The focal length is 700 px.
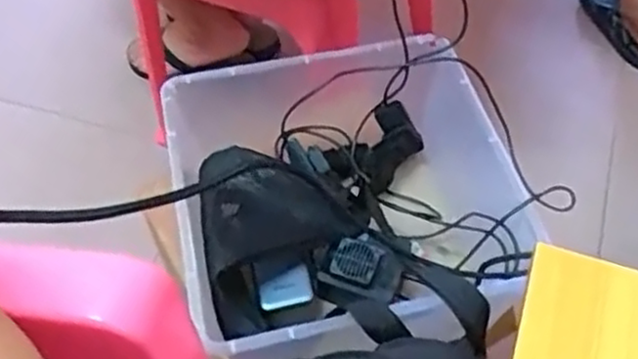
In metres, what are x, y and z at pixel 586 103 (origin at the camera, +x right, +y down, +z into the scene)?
(0.482, -0.137, 1.242)

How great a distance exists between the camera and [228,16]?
110.4 centimetres

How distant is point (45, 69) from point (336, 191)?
102.0 centimetres

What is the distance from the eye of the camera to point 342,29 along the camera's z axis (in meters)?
0.892

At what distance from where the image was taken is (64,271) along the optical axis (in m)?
0.426

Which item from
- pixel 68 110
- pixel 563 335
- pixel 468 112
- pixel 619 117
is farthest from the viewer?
pixel 68 110

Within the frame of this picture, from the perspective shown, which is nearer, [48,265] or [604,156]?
[48,265]

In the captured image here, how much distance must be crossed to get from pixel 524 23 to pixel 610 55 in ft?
0.621

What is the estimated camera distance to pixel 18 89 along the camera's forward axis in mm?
1487

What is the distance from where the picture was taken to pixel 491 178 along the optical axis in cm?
71.3

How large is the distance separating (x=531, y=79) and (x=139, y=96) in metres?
0.805

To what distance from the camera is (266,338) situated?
0.539 m

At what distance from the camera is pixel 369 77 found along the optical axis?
2.507ft

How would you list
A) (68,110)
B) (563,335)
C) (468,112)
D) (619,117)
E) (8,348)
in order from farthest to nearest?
(68,110) → (619,117) → (468,112) → (563,335) → (8,348)

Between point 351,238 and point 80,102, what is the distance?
994mm

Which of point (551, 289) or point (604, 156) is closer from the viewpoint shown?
point (551, 289)

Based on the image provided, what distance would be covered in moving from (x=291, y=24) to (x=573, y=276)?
558mm

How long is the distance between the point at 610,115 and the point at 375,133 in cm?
61.6

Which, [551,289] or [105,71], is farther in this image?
[105,71]

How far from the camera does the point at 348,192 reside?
716 mm

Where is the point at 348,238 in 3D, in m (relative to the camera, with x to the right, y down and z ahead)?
(0.028, 0.057, 0.674)

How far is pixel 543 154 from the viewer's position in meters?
1.264

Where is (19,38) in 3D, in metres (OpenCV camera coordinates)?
(-0.648, -0.304, 1.510)
